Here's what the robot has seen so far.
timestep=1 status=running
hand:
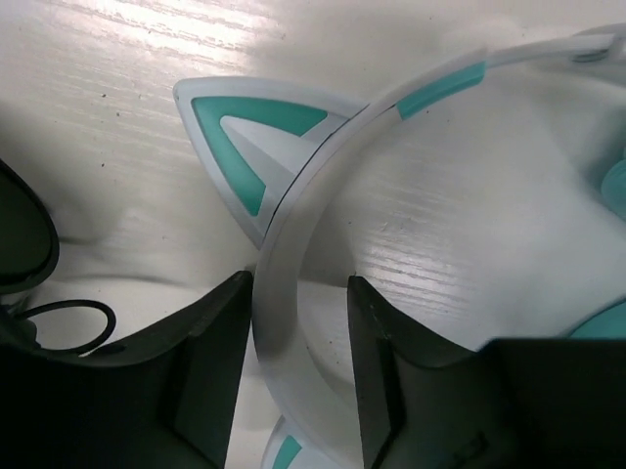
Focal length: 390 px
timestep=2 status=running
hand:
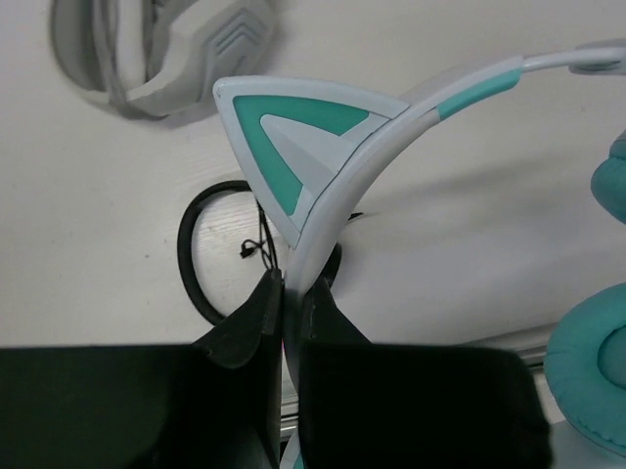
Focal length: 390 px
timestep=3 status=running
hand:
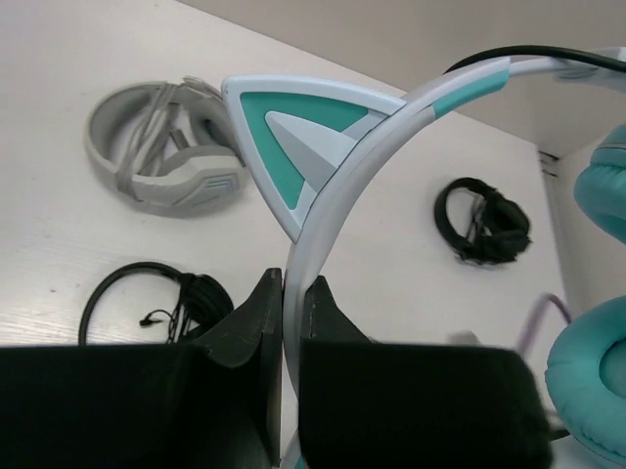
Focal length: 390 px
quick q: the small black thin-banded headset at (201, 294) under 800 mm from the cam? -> Yes.
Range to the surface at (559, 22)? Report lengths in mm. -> 646
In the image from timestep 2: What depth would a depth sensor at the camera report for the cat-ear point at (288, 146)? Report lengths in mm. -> 112
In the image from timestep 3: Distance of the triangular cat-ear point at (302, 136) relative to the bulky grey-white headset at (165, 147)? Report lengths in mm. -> 507
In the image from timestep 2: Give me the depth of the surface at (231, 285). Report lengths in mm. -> 398
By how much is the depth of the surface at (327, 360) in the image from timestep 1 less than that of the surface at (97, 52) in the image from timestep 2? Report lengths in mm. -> 204
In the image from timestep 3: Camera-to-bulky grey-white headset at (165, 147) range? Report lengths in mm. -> 560
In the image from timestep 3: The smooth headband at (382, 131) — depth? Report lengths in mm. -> 110
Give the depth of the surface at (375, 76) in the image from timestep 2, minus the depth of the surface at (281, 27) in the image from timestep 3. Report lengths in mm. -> -318
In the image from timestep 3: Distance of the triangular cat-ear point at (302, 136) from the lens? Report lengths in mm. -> 111
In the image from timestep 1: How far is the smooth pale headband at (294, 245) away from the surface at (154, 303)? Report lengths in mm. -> 65
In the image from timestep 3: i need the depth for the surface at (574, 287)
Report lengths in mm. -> 827
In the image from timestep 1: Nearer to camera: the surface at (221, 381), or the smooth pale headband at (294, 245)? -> surface at (221, 381)
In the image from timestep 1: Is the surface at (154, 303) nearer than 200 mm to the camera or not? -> Yes.
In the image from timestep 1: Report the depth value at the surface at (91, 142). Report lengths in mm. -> 128
